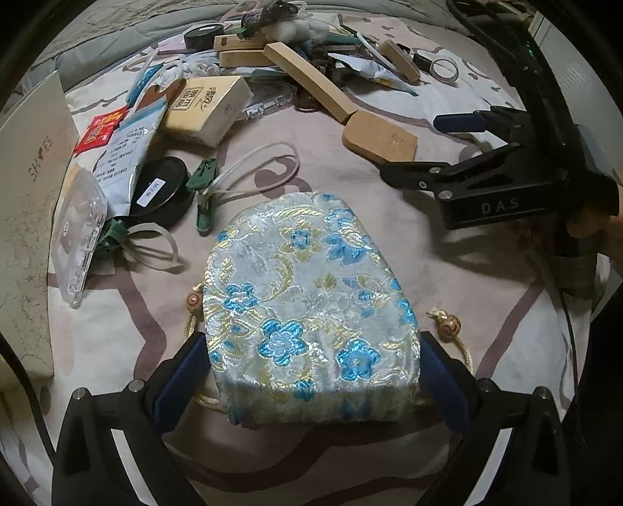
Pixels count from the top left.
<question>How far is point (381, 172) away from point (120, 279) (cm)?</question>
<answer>~17.6 centimeters</answer>
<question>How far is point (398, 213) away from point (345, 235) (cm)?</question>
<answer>~4.6 centimeters</answer>
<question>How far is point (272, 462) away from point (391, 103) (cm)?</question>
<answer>~29.0 centimeters</answer>
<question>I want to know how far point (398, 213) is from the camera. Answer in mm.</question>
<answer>~135 millimeters</answer>
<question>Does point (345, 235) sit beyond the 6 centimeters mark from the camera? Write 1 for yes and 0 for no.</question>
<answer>1</answer>
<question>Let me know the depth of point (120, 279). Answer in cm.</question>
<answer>~10.9 centimeters</answer>
